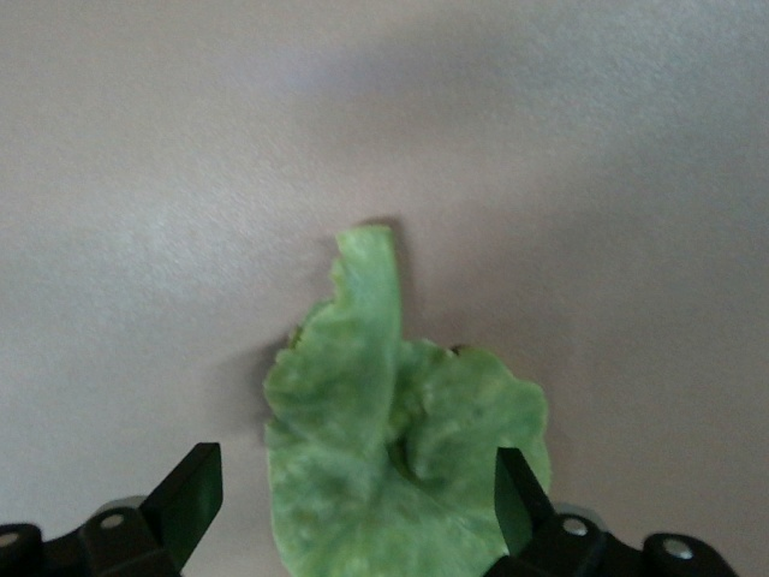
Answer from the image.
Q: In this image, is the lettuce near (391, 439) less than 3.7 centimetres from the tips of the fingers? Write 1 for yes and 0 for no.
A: 1
